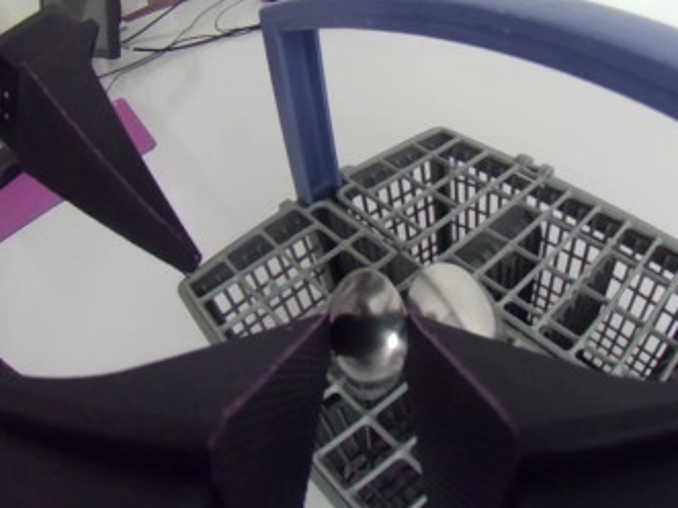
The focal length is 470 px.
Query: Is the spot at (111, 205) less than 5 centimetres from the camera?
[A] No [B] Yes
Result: [A]
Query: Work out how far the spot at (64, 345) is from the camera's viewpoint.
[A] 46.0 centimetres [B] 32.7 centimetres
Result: [B]
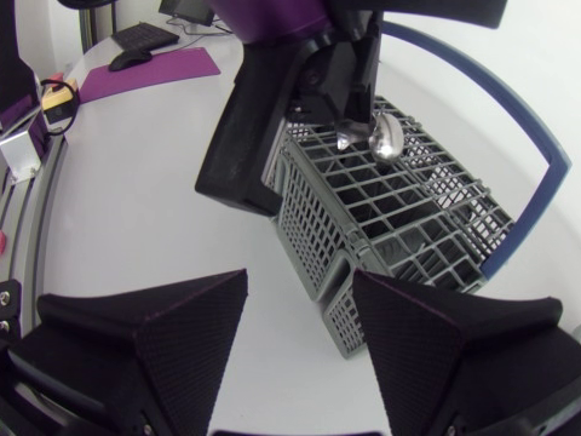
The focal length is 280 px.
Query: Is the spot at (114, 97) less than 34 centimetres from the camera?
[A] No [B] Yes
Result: [A]
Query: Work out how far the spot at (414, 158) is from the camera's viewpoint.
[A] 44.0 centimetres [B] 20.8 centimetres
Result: [B]
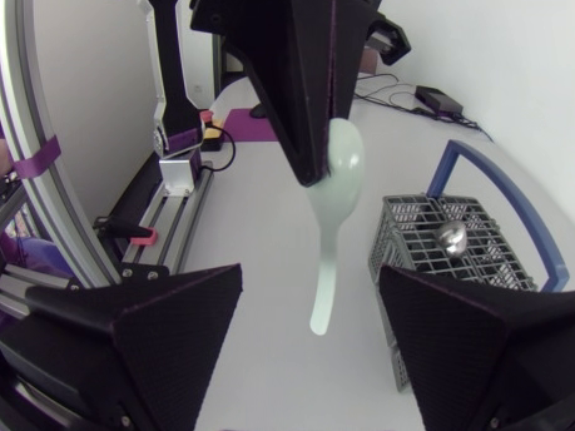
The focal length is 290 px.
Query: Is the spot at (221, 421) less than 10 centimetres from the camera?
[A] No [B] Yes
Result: [A]
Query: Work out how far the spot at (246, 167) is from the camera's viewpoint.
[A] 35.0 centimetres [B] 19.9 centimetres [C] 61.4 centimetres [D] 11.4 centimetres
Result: [C]
